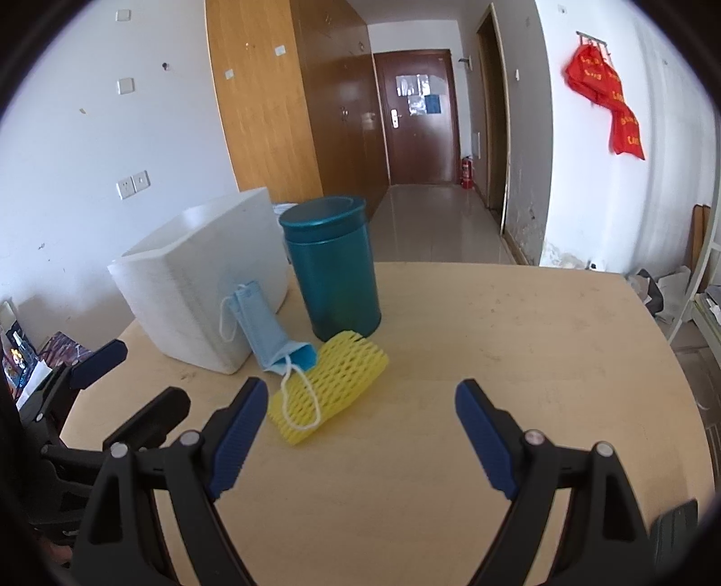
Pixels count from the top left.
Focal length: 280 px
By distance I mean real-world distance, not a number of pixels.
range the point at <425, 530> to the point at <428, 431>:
85 millimeters
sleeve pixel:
<329, 392>
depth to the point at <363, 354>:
236 millimeters
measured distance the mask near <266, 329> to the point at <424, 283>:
218 millimeters
